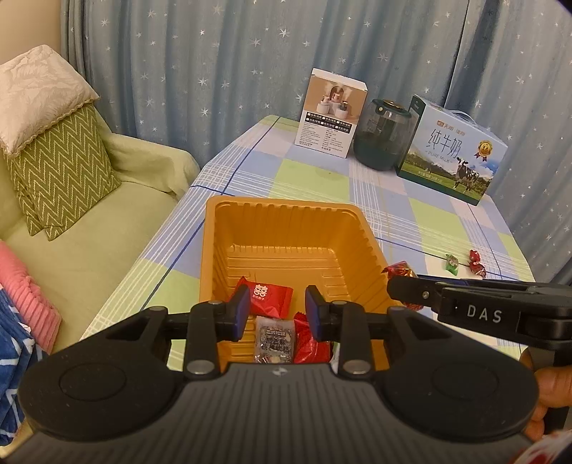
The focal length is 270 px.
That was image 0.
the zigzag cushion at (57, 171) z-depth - 637 millimeters.
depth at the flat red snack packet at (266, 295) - 288 millimeters.
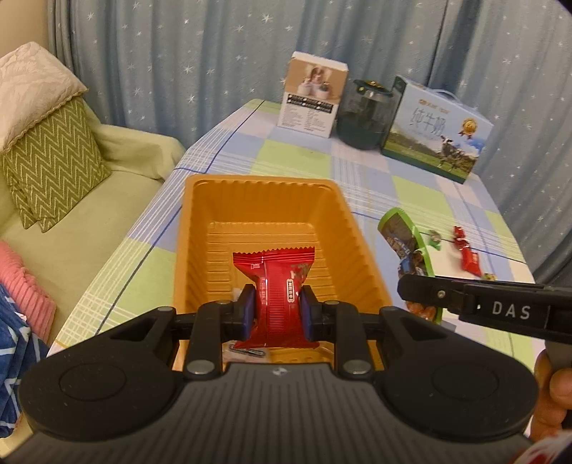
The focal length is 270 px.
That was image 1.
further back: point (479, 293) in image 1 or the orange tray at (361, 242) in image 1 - The orange tray at (361, 242) in image 1.
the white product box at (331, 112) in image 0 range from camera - 571 millimeters.
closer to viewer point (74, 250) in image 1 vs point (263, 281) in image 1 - Point (263, 281) in image 1.
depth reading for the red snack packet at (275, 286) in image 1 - 141 millimeters.
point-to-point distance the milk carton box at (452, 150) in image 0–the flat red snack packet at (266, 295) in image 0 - 578 millimeters.
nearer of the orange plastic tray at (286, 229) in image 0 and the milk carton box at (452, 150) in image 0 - The orange plastic tray.
